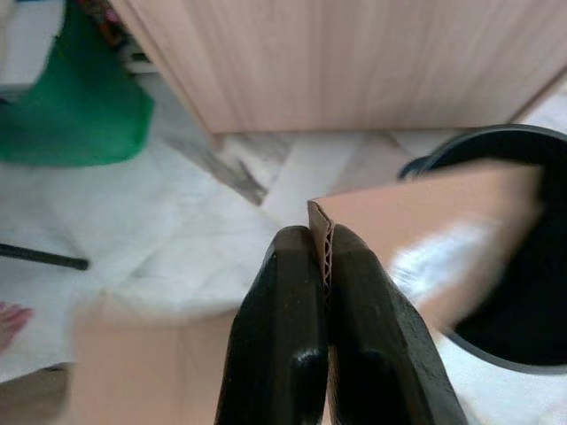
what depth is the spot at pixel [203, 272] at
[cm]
73.3 centimeters from the camera.
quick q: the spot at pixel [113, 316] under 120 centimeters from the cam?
Yes.
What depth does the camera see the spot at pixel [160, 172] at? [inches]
Close to 32.5 inches.
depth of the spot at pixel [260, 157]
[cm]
I'd say 78.2 centimeters.
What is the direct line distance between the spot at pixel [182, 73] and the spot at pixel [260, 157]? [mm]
About 294 millimeters.
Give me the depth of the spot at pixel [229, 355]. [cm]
The spot at pixel [229, 355] sits about 6.2 centimeters away.
